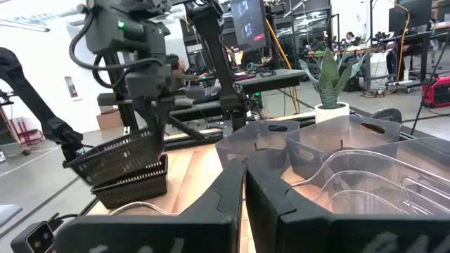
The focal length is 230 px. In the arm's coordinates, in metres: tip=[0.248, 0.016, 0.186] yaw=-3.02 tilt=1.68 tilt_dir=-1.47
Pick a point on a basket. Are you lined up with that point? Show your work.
Basket: pixel (141, 185)
Going straight down, the gripper lands: below the picture
Error right in the picture ≈ -0.215 m
Error up in the picture ≈ 0.334 m
Picture right, in the arm's axes = (cos(yaw), sin(yaw)) = (cos(-3.02), sin(-3.02)) = (-0.993, -0.121)
Picture up, in the arm's axes = (-sin(yaw), cos(yaw)) = (0.121, -0.993)
Move = error right · picture right + error up · picture up = -0.215 · (-0.993, -0.121) + 0.334 · (0.121, -0.993) = (0.254, -0.306) m
New position = tip + move = (0.248, 0.016) + (0.254, -0.306) = (0.502, -0.290) m
Length of the move = √(0.254² + (-0.306)²) = 0.398 m
Lined up (within 0.02 m)? 0.398 ≥ 0.02, so no
